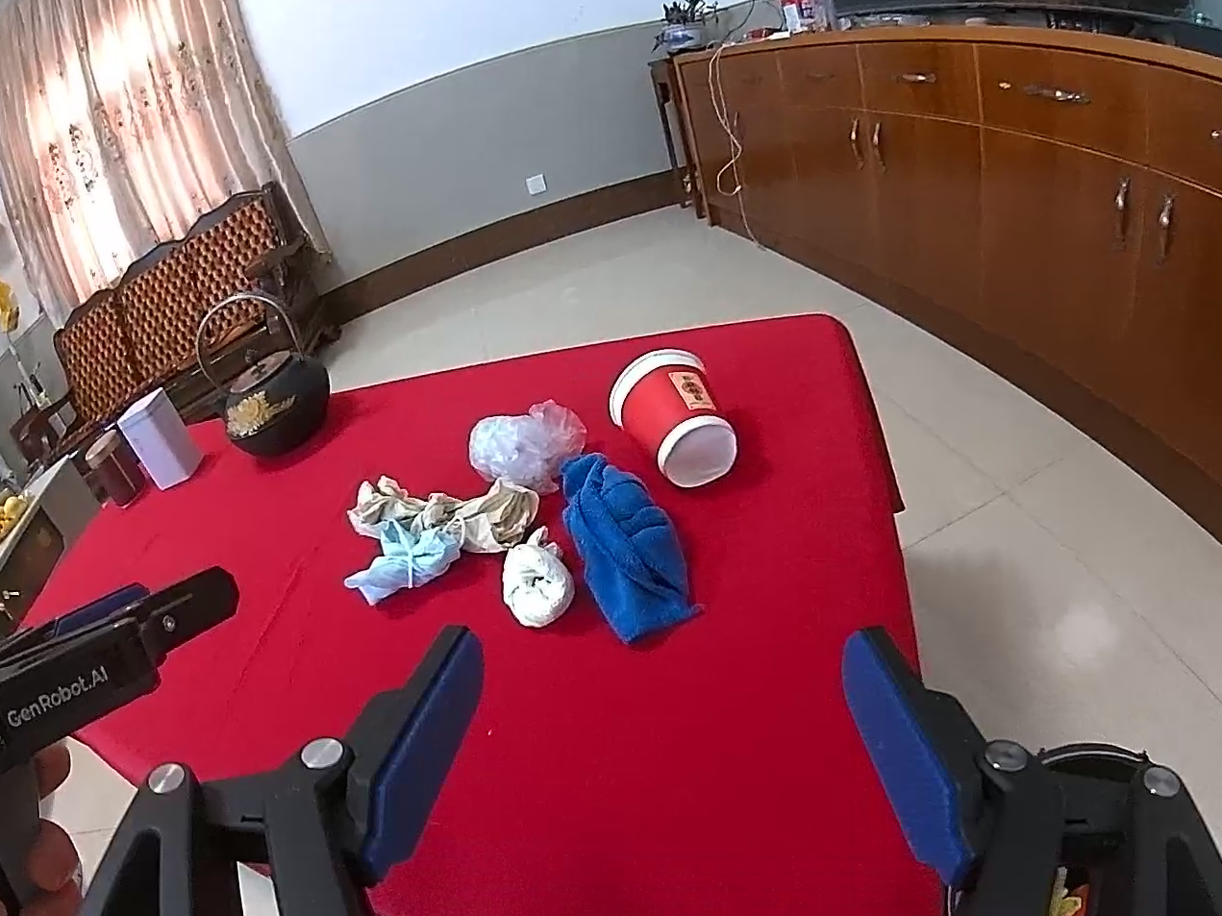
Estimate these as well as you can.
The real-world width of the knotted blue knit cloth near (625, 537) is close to 5 centimeters.
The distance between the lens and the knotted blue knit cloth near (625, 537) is 32 centimeters.
